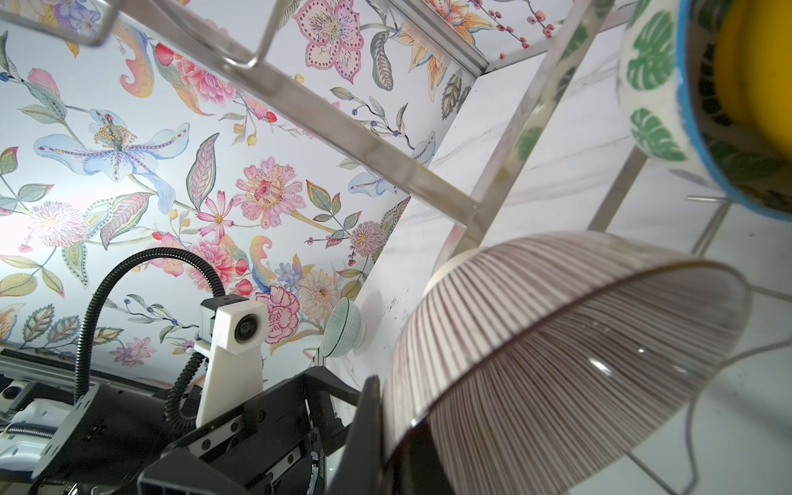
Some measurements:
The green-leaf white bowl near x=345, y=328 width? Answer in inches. 3.3
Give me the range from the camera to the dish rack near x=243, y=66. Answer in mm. 96
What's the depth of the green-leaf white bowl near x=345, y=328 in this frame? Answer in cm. 50.5
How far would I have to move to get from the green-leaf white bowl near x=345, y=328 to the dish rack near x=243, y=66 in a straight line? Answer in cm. 46.3
